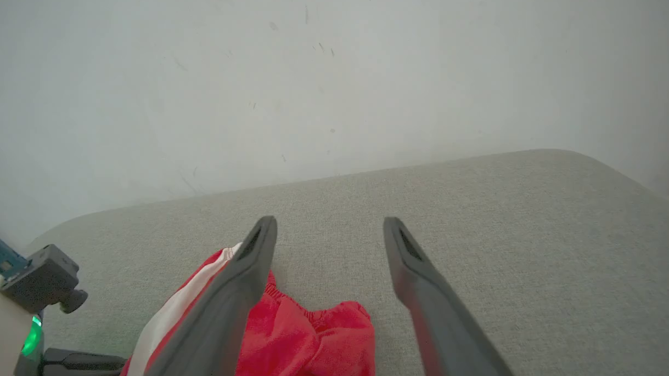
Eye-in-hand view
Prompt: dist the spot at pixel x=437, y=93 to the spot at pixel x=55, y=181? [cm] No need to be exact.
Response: 97 cm

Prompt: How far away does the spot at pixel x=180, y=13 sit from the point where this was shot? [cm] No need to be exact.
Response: 47 cm

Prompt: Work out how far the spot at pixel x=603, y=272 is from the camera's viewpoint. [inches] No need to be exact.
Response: 10 in

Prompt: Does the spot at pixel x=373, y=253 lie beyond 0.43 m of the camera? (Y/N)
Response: N

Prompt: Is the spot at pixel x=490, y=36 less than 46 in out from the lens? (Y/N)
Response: Y

